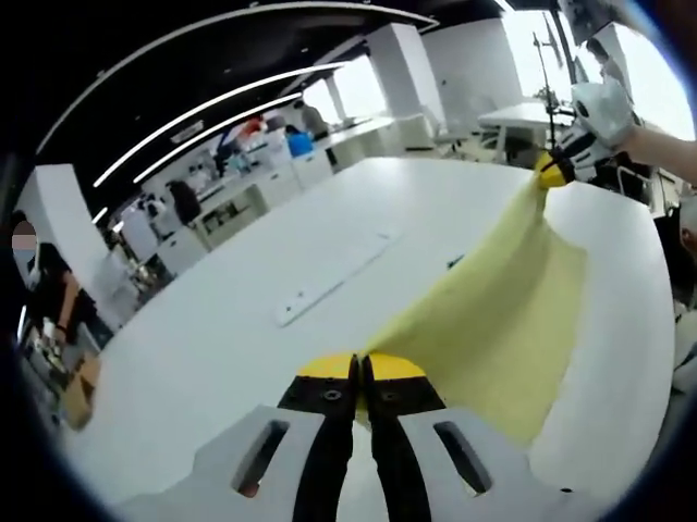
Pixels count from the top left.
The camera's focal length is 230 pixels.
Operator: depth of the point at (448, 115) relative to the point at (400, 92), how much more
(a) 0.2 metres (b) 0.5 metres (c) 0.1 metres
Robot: b
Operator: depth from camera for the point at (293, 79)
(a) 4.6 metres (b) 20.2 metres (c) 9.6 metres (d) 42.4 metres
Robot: a
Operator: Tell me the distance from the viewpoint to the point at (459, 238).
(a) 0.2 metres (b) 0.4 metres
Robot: b
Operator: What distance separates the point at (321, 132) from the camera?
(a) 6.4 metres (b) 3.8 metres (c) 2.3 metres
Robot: b
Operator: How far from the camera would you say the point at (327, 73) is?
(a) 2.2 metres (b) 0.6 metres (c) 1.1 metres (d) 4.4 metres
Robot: d
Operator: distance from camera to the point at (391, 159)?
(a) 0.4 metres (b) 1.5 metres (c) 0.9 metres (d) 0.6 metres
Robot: c
